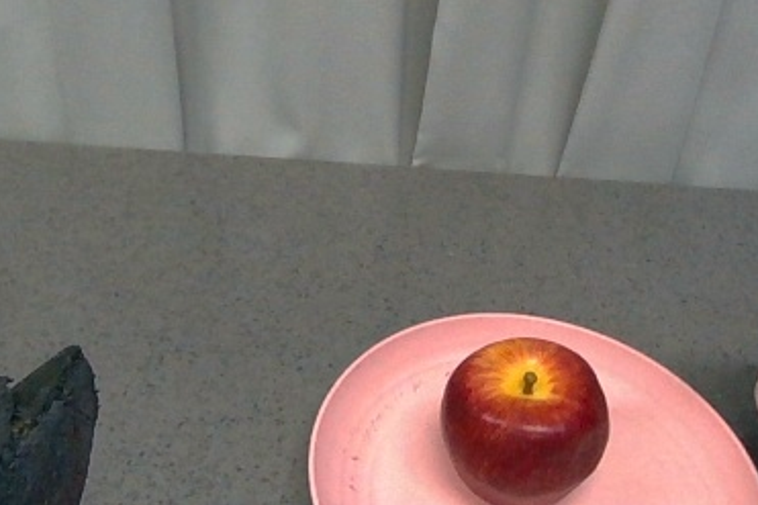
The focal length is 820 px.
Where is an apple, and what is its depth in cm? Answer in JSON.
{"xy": [526, 418], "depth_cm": 37.2}
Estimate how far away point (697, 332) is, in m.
0.545
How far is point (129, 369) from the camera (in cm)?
48.6
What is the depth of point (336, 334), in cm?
52.1
